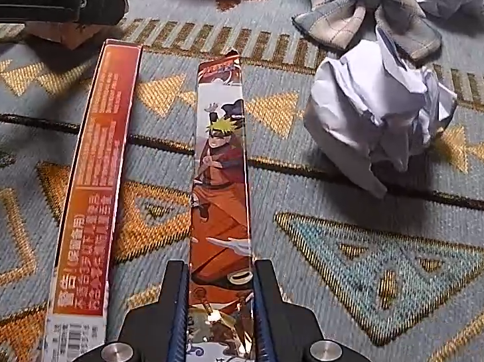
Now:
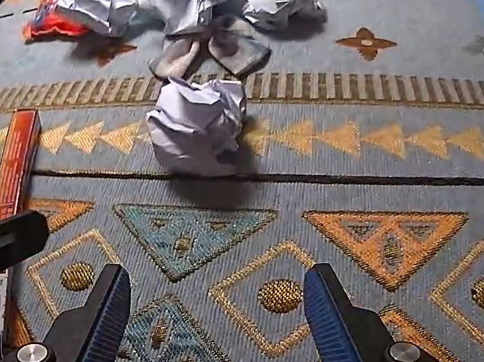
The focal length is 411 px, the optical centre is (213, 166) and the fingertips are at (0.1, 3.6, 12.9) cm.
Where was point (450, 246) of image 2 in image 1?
out of view
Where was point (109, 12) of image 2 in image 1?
out of view
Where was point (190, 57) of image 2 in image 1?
[355, 24]
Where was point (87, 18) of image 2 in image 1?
out of view
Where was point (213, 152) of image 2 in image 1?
[406, 156]
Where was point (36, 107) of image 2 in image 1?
[134, 45]
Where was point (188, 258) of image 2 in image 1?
[396, 311]
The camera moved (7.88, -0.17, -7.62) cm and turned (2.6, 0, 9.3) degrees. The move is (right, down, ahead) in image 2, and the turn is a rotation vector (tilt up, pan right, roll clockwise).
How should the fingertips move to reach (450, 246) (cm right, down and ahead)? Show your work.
Same point in image 1: out of view, so can't triangulate
Depth by eye ≈ 17.1 cm
Right of the camera ≈ 11.4 cm
Down from the camera ≈ 3.9 cm
Offset = (right, down, depth) − fingertips = (11.4, 3.9, 17.1) − (0.1, 3.6, 12.9) = (11.3, 0.3, 4.2) cm
Between the fingers? no
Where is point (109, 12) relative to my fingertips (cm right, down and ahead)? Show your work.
Same point in image 1: out of view, so can't triangulate
Depth by eye ≈ 29.7 cm
Right of the camera ≈ -8.1 cm
Down from the camera ≈ -12.0 cm
Offset = (right, down, depth) − fingertips = (-8.1, -12.0, 29.7) − (0.1, 3.6, 12.9) = (-8.2, -15.6, 16.8) cm
Between the fingers? no
